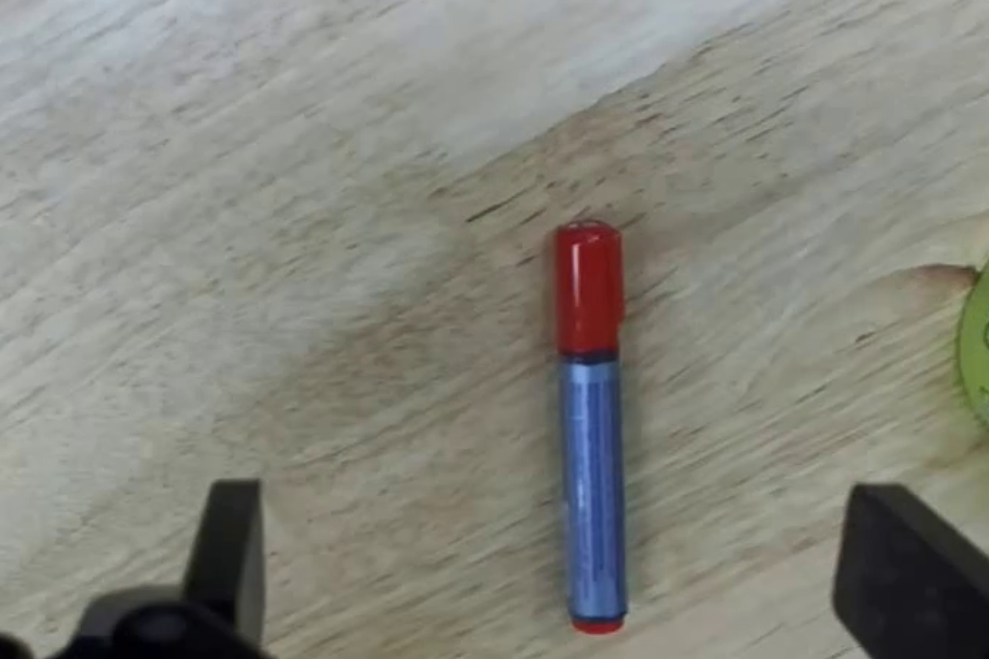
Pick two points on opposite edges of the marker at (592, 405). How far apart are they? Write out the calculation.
Physical size ≈ 12.9 cm
Edge pixels: (587, 220), (600, 632)
Size in the image = √((600 - 587)² + (632 - 220)²) = 412 px
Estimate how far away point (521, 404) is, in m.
0.334
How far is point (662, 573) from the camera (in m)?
0.351
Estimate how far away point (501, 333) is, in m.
0.327
